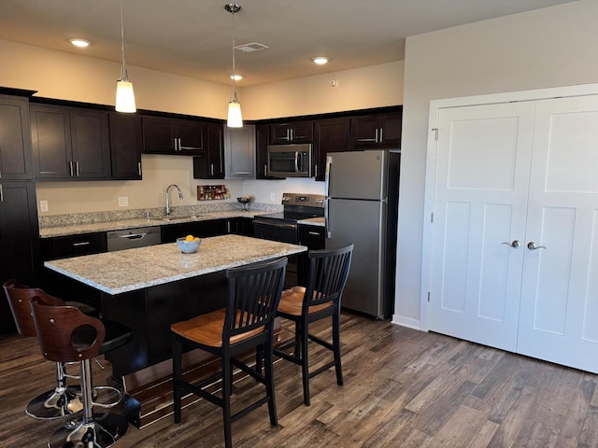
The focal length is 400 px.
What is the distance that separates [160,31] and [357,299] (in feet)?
10.6

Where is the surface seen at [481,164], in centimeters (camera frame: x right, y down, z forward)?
(155, -50, 344)

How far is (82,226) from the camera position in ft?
14.3

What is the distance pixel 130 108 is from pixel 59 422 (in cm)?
195

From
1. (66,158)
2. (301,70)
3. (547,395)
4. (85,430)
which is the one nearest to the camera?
(85,430)

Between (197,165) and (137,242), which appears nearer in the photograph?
(137,242)

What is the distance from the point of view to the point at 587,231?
9.89ft

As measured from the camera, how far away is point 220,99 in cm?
589

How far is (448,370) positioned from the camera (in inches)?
124

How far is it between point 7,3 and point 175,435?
10.7ft

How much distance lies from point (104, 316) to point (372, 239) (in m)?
2.52

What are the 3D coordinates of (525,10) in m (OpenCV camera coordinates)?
(1.73, -1.63, 3.09)

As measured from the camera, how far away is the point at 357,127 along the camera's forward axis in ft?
15.2

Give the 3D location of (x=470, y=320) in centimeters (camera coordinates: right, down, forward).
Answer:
(154, 87, 363)

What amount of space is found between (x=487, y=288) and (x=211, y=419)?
2.49m

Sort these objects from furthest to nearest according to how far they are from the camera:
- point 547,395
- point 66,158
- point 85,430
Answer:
point 66,158, point 547,395, point 85,430

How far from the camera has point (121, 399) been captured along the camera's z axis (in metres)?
2.62

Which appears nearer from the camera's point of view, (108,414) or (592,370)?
(108,414)

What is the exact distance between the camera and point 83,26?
348cm

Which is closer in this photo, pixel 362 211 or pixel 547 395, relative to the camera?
pixel 547 395

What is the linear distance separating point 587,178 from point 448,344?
1.74 m

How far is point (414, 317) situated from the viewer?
3982mm

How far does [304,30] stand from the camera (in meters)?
3.59
